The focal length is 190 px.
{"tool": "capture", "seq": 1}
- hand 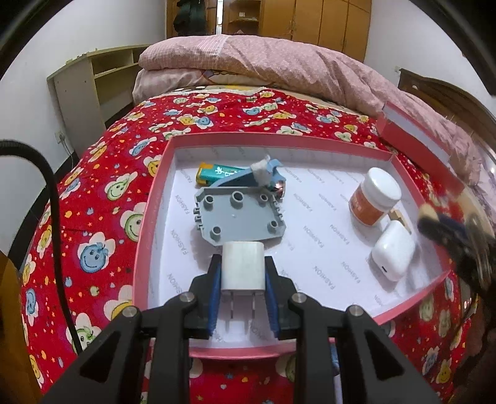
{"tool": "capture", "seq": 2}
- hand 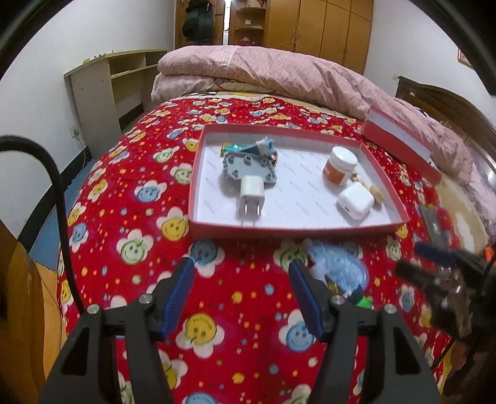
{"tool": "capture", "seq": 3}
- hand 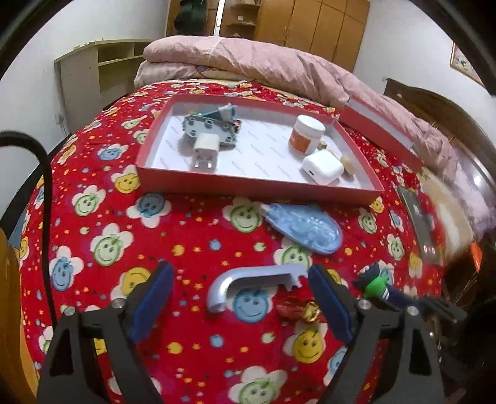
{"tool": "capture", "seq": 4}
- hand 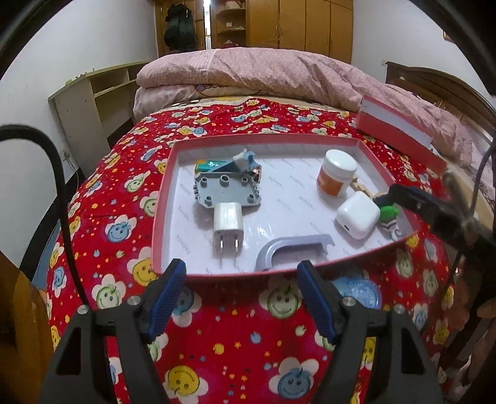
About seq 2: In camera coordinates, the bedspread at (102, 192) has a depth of 8.0 inches.
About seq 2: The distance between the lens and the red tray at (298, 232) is 6.6 inches.
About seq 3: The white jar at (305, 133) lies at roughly 8.6 inches from the camera.
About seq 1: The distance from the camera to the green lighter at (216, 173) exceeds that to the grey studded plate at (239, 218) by 1.0 inches.
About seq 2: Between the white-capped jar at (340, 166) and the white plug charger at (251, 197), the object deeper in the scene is the white-capped jar.
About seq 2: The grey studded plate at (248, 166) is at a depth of 9.1 inches.
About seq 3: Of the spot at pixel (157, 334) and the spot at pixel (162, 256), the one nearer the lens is the spot at pixel (157, 334).
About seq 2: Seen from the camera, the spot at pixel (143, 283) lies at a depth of 6.0 inches.
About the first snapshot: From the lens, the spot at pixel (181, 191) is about 6.4 inches away.
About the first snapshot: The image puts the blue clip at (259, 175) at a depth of 5.7 inches.
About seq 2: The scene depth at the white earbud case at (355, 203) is 7.9 inches.
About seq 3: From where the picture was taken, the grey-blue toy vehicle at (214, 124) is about 8.9 inches away.
